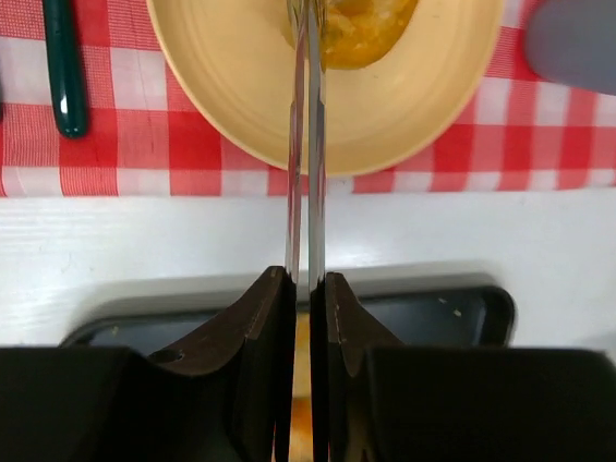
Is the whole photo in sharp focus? No, parts are blurry
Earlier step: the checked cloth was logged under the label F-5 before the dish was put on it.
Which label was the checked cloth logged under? The checked cloth was logged under the label F-5.
between the spot at (519, 147) and the spot @ (360, 14) which is further from camera spot at (519, 147)
Depth of the spot @ (224, 74) from the viewer? In centimetres, please. Leave out the unit. 23.2
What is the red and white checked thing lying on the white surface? A checked cloth
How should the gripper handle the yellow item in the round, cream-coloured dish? Grip it gently and lift it slowly so it isn't squashed or dropped.
For this image, determine the depth of the spot at (64, 191). In centimetres, please. Leave out the unit. 23.3
